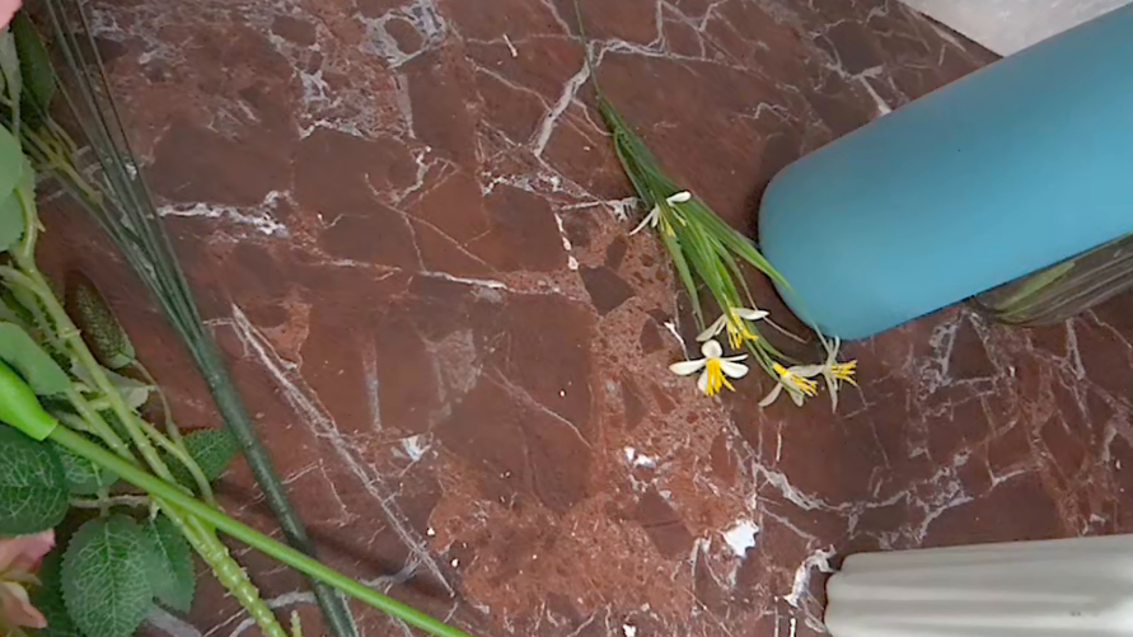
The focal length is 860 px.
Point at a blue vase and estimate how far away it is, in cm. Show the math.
Position in the image: (1081, 139)
Opposite edges: (991, 64), (1072, 254)
Size in the image = √((1072 - 991)² + (254 - 64)²) = 207 px
True size ≈ 8.4 cm
Distance from the camera = focal length · true size / size in the image = 860 · 8.4 / 207 = 34.9 cm
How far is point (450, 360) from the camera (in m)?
0.380
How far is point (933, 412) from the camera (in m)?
0.505
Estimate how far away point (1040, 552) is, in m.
0.349
